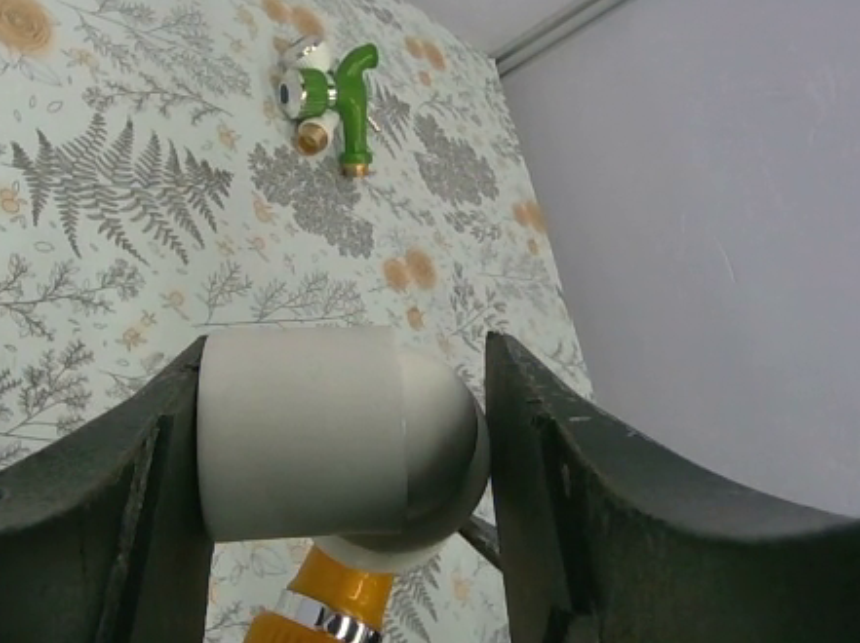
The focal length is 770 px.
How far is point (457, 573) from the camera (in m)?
0.546
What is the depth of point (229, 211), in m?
0.514
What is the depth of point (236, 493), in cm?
11.3
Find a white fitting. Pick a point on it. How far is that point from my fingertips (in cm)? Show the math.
Where the fingertips would meet: at (362, 360), depth: about 14.9 cm
White fitting: at (342, 437), depth: about 11.4 cm
Forward = object depth - fingertip depth = 11.4 - 14.9 = -3.5 cm
Right of the fingertips: about -0.2 cm
Down from the fingertips: about 0.7 cm
Distance = sqrt(forward^2 + right^2 + down^2) = sqrt((-3.5)^2 + (-0.2)^2 + 0.7^2) = 3.6 cm
